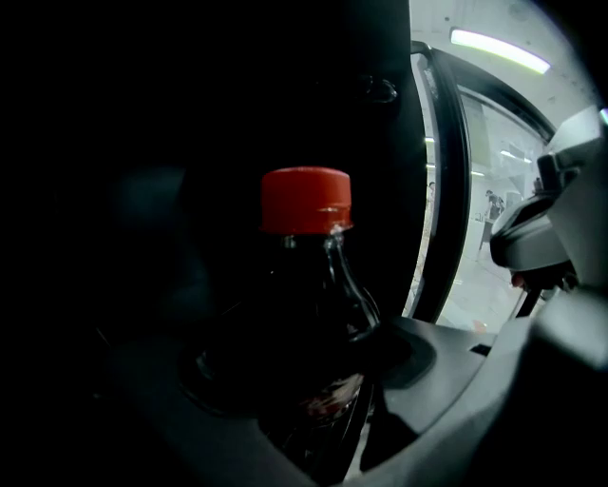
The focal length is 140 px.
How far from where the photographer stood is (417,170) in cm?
12.7

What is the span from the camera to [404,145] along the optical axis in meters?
0.121

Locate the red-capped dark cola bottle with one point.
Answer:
[310, 284]

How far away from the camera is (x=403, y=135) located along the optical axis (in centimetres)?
11.7

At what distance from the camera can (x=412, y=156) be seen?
123mm
